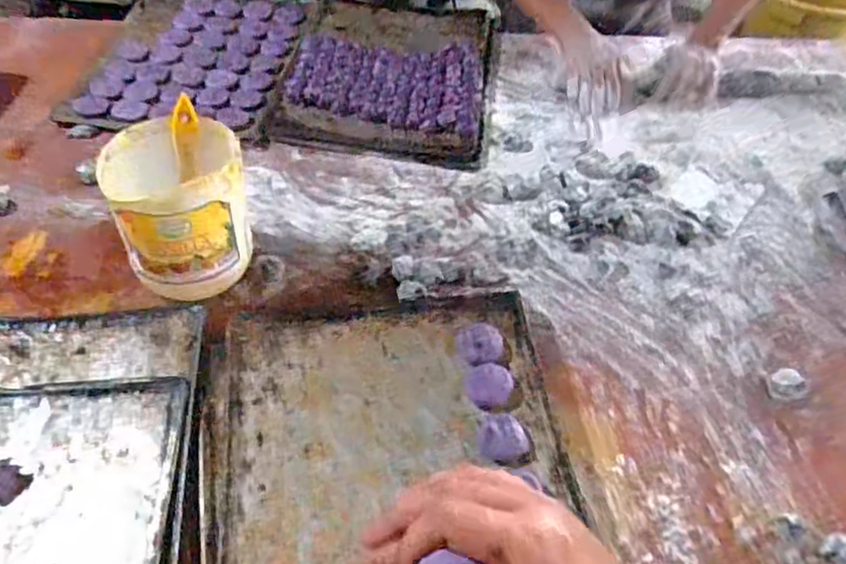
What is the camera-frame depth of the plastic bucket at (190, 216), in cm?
74.4
